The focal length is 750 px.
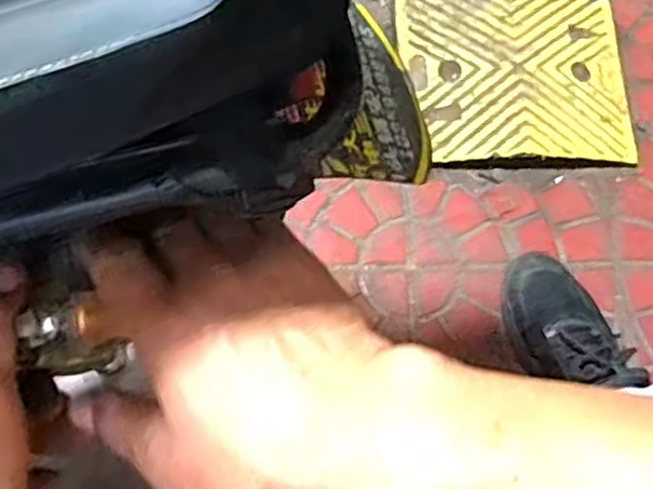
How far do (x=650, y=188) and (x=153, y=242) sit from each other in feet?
2.44

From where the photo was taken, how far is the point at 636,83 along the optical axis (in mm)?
944

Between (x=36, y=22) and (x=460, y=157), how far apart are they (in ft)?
2.42

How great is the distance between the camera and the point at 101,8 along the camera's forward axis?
0.20 metres

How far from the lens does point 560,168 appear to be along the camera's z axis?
2.997ft

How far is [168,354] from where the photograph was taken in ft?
1.02

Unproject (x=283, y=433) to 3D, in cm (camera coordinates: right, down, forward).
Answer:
(-1.5, 7.0, 30.0)

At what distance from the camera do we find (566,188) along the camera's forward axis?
2.995ft

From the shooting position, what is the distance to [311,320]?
32.0cm

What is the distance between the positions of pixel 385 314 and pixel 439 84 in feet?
0.95

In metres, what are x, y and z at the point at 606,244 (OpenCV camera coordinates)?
(0.344, -0.001, 0.896)

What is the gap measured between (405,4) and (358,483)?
76.7cm

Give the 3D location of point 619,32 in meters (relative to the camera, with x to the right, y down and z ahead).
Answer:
(0.403, -0.290, 0.968)

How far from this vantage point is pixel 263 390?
0.30 metres

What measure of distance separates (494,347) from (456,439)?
1.986 ft

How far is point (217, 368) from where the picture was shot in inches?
12.08

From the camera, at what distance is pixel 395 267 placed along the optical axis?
888mm
